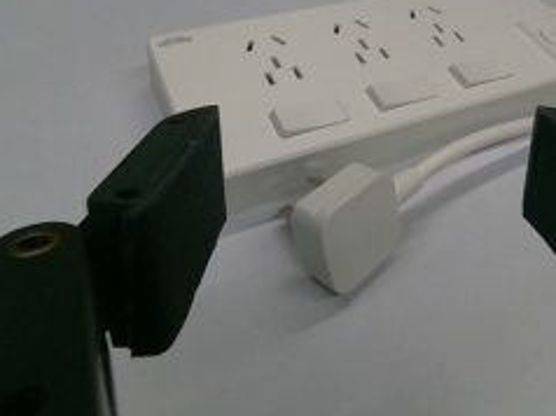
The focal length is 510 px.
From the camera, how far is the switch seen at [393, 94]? The camera is separated from the switch seen at [393, 94] by 9 in.
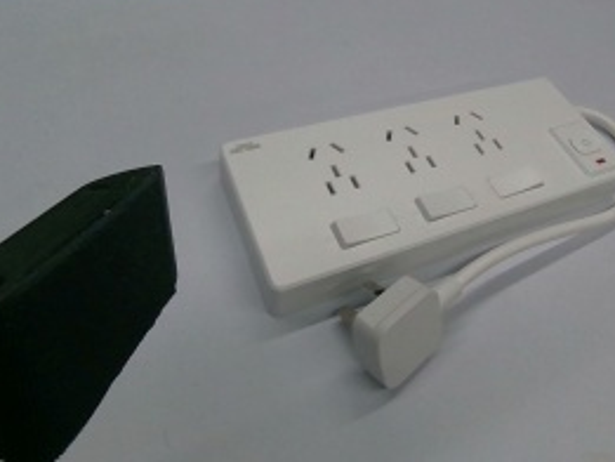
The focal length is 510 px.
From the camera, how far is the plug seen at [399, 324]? The camera is separated from the plug seen at [399, 324] by 8 in.
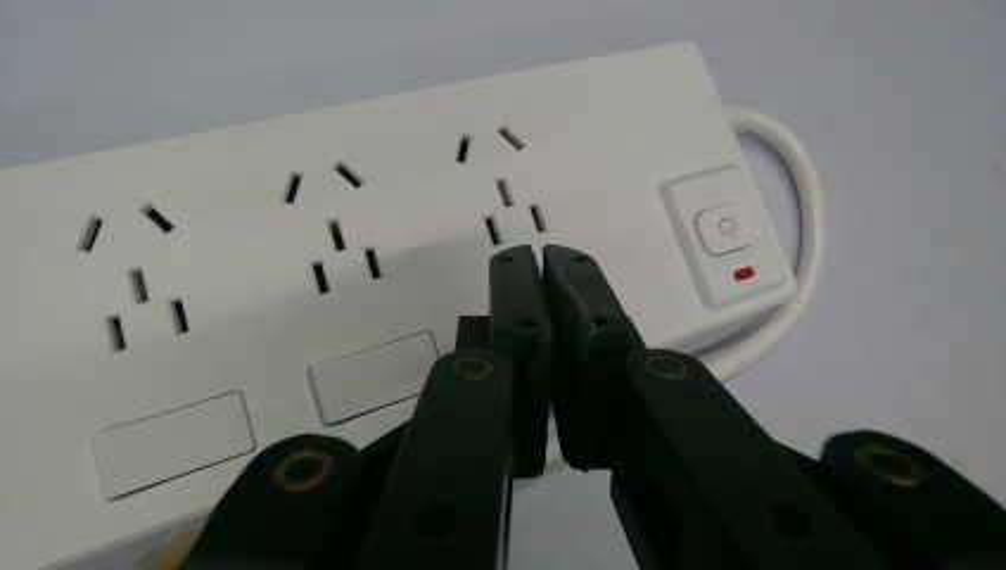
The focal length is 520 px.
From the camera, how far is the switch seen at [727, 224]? The camera is separated from the switch seen at [727, 224] by 6 in.
